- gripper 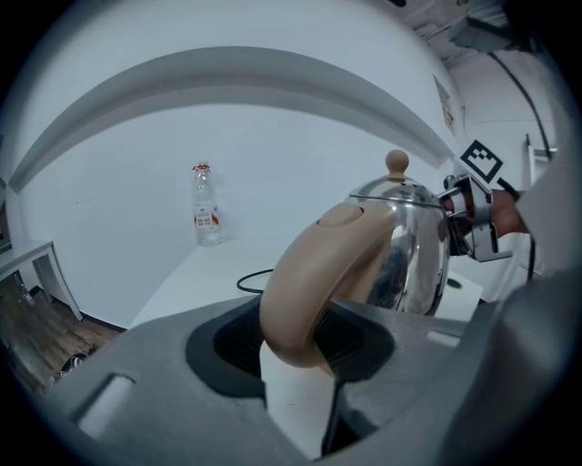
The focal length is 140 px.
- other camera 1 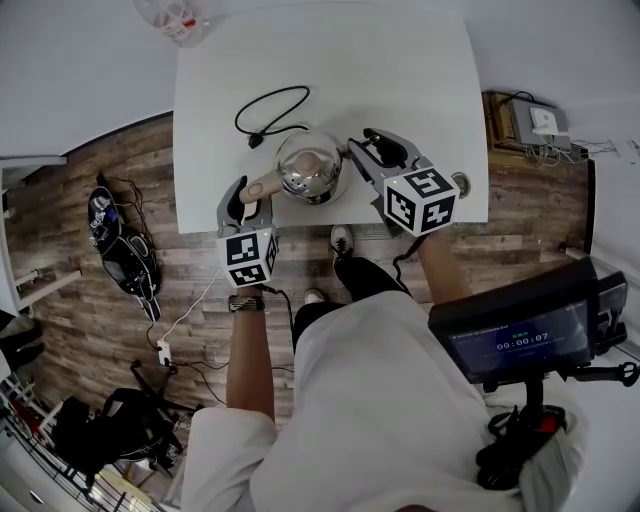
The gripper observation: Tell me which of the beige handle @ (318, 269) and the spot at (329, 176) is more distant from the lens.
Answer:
The spot at (329, 176)
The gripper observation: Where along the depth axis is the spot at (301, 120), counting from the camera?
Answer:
19.0 inches
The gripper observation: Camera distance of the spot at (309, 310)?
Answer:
2.7 inches
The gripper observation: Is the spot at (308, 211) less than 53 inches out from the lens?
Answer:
Yes
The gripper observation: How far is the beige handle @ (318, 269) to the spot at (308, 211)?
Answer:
21.6 inches
